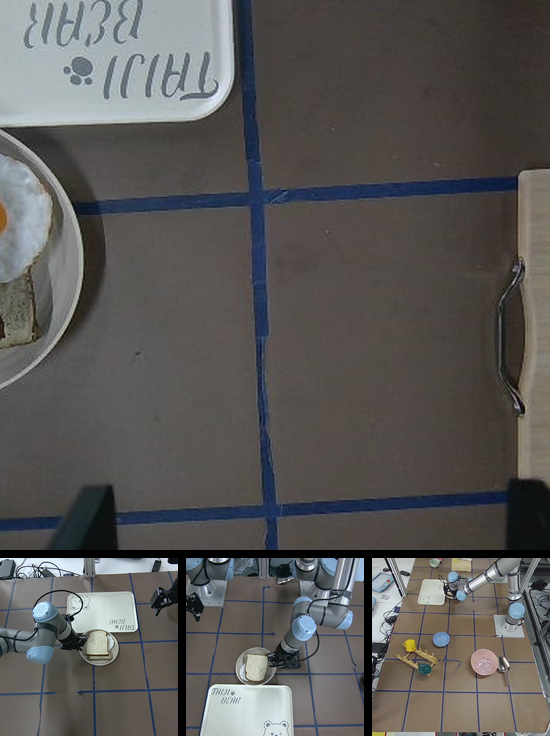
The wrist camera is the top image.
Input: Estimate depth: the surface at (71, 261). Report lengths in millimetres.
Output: 451 mm
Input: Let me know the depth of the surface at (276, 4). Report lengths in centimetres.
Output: 44.2 cm
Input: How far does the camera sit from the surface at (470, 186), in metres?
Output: 0.464 m
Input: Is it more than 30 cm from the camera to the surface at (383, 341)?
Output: Yes
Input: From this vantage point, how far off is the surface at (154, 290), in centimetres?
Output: 46.9 cm
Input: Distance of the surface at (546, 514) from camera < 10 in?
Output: Yes
